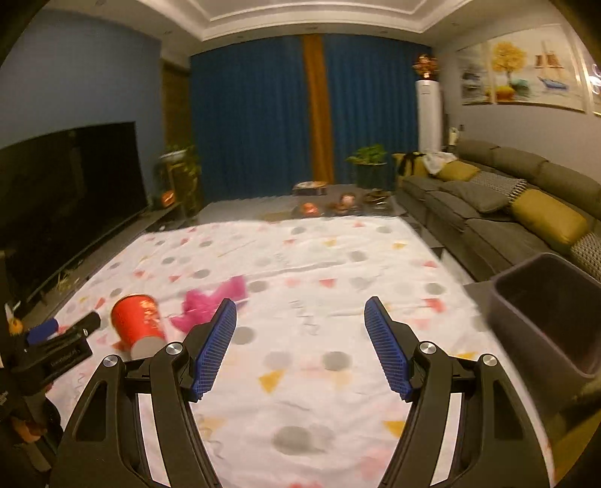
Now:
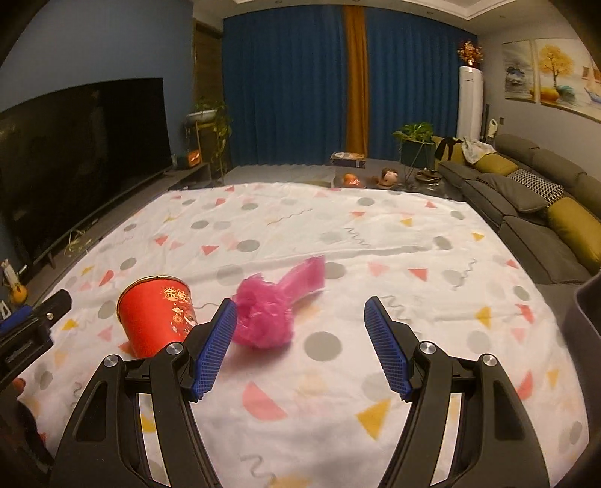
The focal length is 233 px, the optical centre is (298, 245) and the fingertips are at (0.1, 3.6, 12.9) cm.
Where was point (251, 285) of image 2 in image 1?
[191, 296]
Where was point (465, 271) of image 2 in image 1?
[374, 276]
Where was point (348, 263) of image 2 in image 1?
[271, 280]
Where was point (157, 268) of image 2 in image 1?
[137, 294]
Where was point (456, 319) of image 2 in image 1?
[352, 314]
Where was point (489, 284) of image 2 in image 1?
[396, 284]
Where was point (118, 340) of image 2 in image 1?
[113, 343]
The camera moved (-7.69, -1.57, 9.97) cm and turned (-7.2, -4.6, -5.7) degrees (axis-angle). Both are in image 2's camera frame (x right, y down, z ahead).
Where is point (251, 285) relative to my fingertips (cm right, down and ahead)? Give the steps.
Same point in image 1: (191, 296)
Lens distortion: too large to triangulate
Depth by eye ~ 17.9 cm
Right of the camera = (x - centre x) * depth / focal length = (251 - 298) * 17.9 / 233 = -3.6 cm
Down from the camera = (y - centre y) * depth / focal length = (285 - 245) * 17.9 / 233 = 3.1 cm
Offset = (right, down, depth) - fingertips = (-3.6, 3.1, 17.9) - (0.1, 3.6, 12.9) = (-3.7, -0.5, 5.0) cm
Would closing now pinch that exact spot? no
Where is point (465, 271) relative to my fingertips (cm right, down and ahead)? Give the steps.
Same point in image 1: (374, 276)
Lens distortion: too large to triangulate
Depth by eye ~ 25.1 cm
Right of the camera ~ 22.3 cm
Down from the camera ~ 3.4 cm
Offset = (right, down, depth) - fingertips = (22.3, 3.4, 25.1) - (0.1, 3.6, 12.9) = (22.2, -0.2, 12.2) cm
Would closing now pinch that exact spot? no
